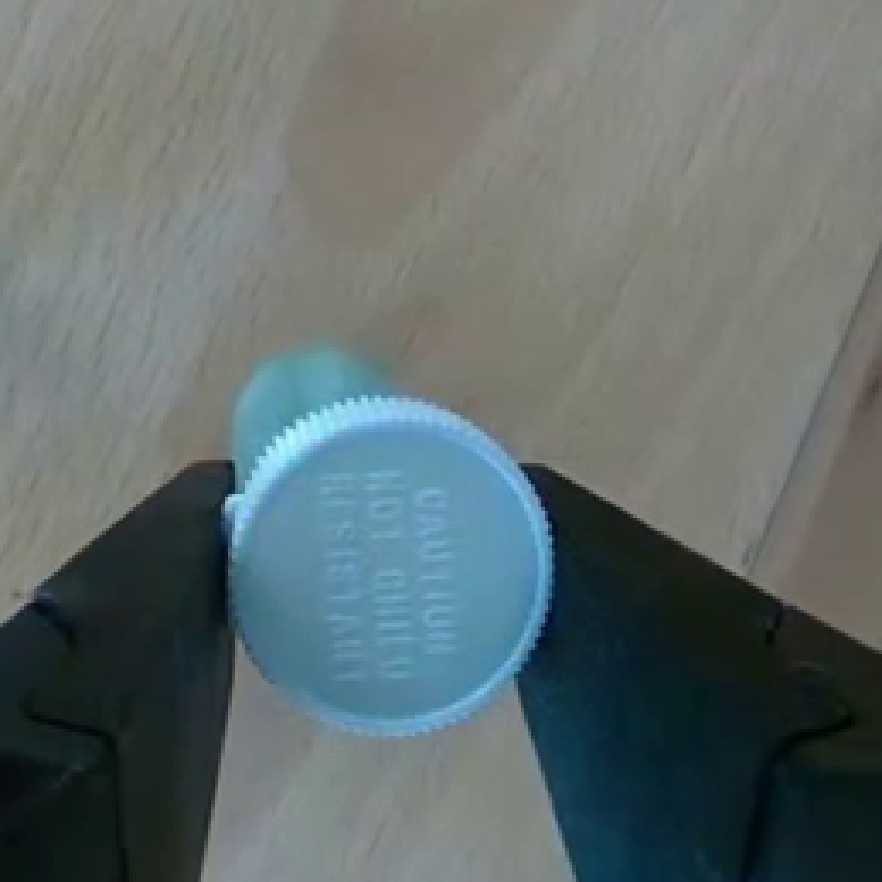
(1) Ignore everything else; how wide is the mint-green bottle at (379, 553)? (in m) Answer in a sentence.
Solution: The real-world width of the mint-green bottle at (379, 553) is close to 0.028 metres.
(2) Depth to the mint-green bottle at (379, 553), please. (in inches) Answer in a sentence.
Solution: The camera sees the mint-green bottle at (379, 553) at a depth of 3.5 inches.
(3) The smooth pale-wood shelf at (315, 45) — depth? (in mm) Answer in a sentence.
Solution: In this image, the depth of the smooth pale-wood shelf at (315, 45) is roughly 149 millimetres.
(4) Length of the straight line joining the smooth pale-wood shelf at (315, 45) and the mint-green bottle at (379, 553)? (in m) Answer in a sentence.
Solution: The distance separating the smooth pale-wood shelf at (315, 45) and the mint-green bottle at (379, 553) is roughly 0.082 metres.
